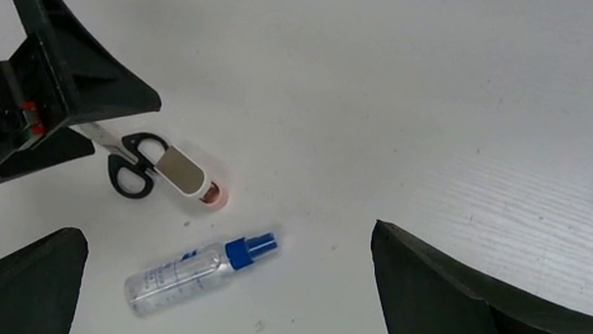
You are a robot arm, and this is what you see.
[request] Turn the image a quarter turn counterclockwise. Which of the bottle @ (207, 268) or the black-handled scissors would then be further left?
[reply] the black-handled scissors
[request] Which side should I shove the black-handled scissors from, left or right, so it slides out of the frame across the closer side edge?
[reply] right
